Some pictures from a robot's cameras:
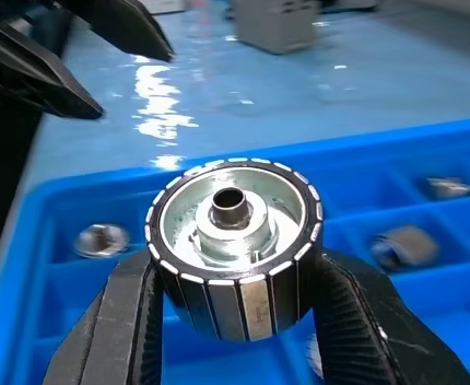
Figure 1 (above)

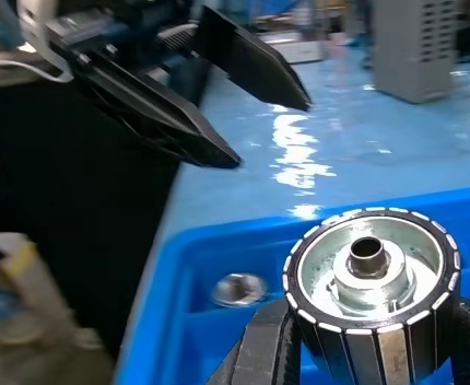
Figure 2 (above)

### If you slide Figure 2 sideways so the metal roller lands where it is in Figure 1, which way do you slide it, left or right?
left

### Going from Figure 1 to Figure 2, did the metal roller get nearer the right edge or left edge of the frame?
right edge

